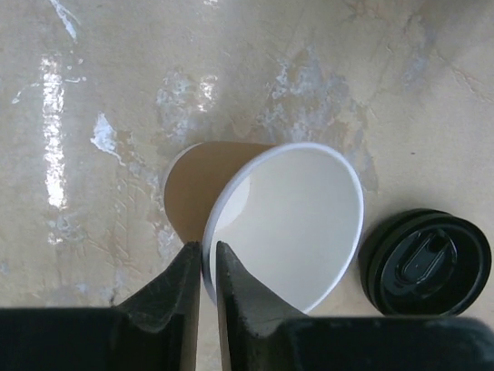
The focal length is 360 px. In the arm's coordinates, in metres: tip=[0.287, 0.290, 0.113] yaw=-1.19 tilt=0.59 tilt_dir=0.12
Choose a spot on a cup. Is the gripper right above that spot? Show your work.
Cup: at (282, 203)
Where the gripper would land: (207, 249)
Gap right in the image ≈ 0.047 m
Gap up in the image ≈ 0.006 m
Image right, in the arm's axes = (cos(yaw), sin(yaw)) = (cos(-1.19), sin(-1.19)) = (0.372, -0.928)
Image up, in the arm's axes = (-sin(yaw), cos(yaw)) = (0.928, 0.372)
Move = gap right · image right + gap up · image up = 0.047 · (0.372, -0.928) + 0.006 · (0.928, 0.372) = (0.023, -0.041) m
Goal = tip + move = (0.287, 0.290) + (0.023, -0.041) = (0.310, 0.249) m
Length of the move = √(0.023² + (-0.041)²) = 0.047 m
Lined up (within 0.02 m)? 0.047 ≥ 0.02, so no
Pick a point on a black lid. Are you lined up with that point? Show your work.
Black lid: at (426, 260)
Where the gripper would land: (207, 249)
Gap right in the image ≈ 0.182 m
Gap up in the image ≈ -0.060 m
Image right, in the arm's axes = (cos(yaw), sin(yaw)) = (cos(-1.19), sin(-1.19)) = (0.372, -0.928)
Image up, in the arm's axes = (-sin(yaw), cos(yaw)) = (0.928, 0.372)
Move = gap right · image right + gap up · image up = 0.182 · (0.372, -0.928) + (-0.060) · (0.928, 0.372) = (0.012, -0.191) m
Goal = tip + move = (0.287, 0.290) + (0.012, -0.191) = (0.299, 0.099) m
Length of the move = √(0.012² + (-0.191)²) = 0.191 m
Lined up (within 0.02 m)? 0.191 ≥ 0.02, so no
